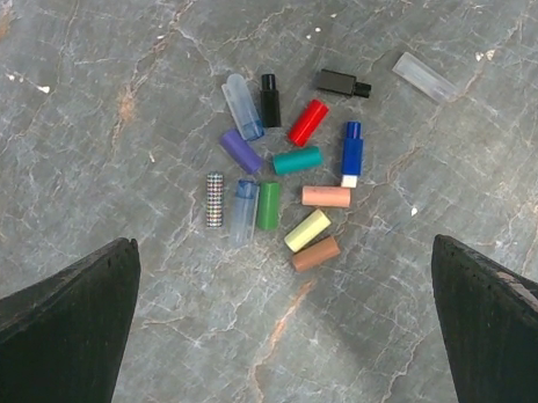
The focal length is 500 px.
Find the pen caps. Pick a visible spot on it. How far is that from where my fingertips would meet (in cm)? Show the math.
Where the fingertips would meet: pixel (283, 247), depth ≈ 14.9 cm
Pen caps: pixel (297, 162), depth ≈ 31.7 cm
Ahead = object depth − fingertip depth = 31.7 − 14.9 = 16.8 cm
Right of the fingertips ≈ 0.7 cm
Down from the fingertips ≈ -3.2 cm
Distance = √(ahead² + right² + down²) = √(16.8² + 0.7² + (-3.2)²) = 17.1 cm
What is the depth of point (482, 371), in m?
0.108
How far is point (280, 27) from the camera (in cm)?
32.3
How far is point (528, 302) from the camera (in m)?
0.093
